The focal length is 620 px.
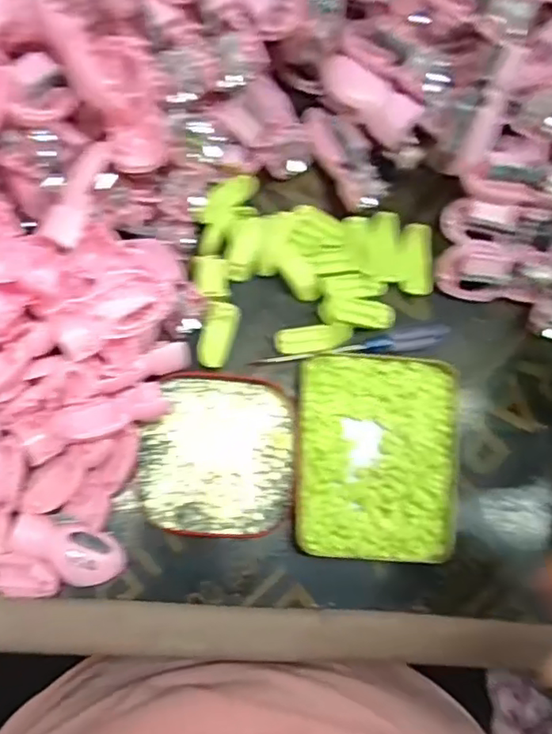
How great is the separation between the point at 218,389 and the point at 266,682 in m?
0.182

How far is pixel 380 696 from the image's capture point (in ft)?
1.179

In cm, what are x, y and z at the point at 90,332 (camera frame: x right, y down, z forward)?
(-10.5, -1.8, 34.8)

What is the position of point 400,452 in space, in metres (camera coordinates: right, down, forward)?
(0.077, 0.056, 0.403)

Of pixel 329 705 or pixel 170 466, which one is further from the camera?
pixel 170 466

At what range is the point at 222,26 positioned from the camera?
0.369 metres

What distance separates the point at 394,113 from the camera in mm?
415

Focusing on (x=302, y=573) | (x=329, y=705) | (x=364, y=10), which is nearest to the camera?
(x=329, y=705)

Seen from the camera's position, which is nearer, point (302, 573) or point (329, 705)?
point (329, 705)

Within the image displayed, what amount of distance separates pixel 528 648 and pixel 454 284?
0.737ft

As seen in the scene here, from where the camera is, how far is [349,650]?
0.362m

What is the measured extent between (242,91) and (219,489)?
0.235 metres

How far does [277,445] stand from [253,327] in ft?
0.268

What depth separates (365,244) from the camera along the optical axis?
43.0cm

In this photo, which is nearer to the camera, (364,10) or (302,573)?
(302,573)

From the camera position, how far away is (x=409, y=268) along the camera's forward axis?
1.408ft

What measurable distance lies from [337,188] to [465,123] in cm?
7.9

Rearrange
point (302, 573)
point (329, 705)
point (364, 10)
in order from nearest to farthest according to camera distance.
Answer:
point (329, 705)
point (302, 573)
point (364, 10)

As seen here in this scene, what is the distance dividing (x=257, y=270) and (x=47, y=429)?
167mm

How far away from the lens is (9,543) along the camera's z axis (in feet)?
1.083

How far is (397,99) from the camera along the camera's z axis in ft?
1.368

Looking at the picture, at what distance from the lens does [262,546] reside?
1.234ft

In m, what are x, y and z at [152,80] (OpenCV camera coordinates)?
(-0.068, -0.150, 0.355)
